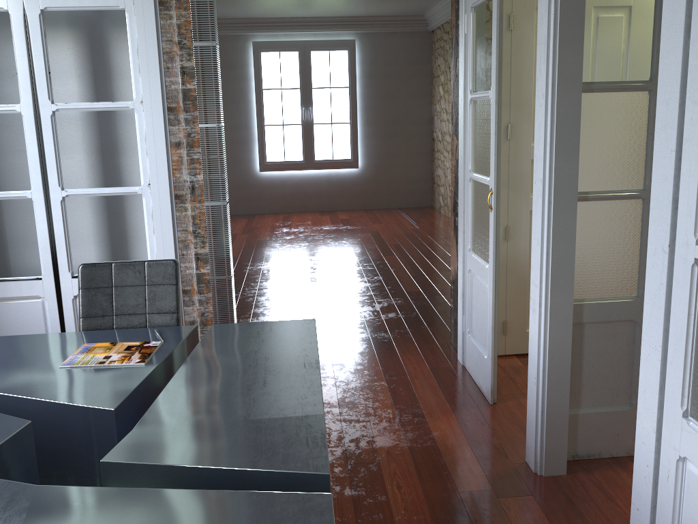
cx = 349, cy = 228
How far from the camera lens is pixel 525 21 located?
3.43 m

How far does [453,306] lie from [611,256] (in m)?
1.53

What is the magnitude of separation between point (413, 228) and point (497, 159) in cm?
521

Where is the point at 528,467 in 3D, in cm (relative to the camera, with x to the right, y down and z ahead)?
(78, 103, 261)

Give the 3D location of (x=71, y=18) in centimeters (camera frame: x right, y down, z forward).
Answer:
(-150, -113, 327)

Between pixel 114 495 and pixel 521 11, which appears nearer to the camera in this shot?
pixel 114 495

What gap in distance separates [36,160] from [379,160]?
709 cm

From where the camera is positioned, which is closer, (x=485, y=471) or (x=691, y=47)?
(x=691, y=47)

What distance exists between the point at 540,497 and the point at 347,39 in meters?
8.11

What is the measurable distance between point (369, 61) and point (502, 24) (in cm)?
687

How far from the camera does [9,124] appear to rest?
3339mm

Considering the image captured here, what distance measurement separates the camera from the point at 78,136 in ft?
11.1

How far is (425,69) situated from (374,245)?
380cm

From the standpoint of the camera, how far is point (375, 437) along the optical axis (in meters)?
2.89

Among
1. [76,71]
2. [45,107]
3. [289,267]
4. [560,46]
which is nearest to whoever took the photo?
[560,46]

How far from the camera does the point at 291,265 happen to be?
6308mm

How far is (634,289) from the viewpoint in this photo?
8.34 ft

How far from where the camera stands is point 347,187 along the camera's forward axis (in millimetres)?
9822

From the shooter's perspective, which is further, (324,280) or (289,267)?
(289,267)

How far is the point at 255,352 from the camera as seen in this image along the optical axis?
224 cm

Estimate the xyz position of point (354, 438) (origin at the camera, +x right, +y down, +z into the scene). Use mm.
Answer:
(28, 1002, 2882)

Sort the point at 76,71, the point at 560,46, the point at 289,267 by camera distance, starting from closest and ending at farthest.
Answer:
the point at 560,46, the point at 76,71, the point at 289,267

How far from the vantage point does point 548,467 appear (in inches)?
99.7
